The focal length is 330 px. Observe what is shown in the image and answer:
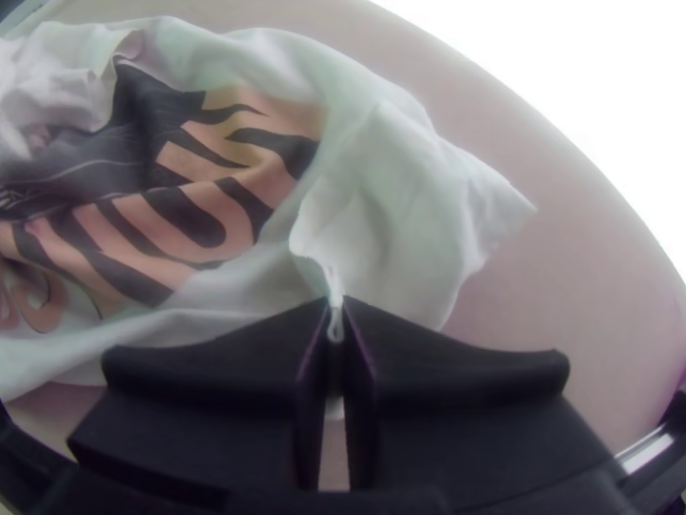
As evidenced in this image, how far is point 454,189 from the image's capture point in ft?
0.439

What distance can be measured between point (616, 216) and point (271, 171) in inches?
11.18

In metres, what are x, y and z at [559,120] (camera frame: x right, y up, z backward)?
(0.206, 0.121, -0.238)

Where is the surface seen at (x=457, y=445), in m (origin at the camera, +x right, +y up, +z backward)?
(0.015, -0.025, -0.035)

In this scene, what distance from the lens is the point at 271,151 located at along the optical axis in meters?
0.165

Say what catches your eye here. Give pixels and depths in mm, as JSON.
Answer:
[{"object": "t-shirt", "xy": [398, 162], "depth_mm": 139}]

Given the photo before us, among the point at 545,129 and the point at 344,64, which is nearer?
the point at 344,64

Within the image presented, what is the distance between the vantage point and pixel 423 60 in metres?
0.240

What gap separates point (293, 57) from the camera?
170 millimetres

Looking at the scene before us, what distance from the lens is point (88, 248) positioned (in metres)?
0.125

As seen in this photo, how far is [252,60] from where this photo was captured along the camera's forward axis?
0.168 metres

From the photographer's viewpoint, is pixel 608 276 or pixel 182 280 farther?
pixel 608 276

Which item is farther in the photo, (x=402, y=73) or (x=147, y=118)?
(x=402, y=73)

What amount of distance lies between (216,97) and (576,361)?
0.294m

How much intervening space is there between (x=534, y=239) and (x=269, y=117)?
18.9 cm

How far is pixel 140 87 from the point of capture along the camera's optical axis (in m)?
0.170

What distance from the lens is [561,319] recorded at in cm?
18.0

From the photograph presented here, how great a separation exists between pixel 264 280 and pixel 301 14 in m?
0.265
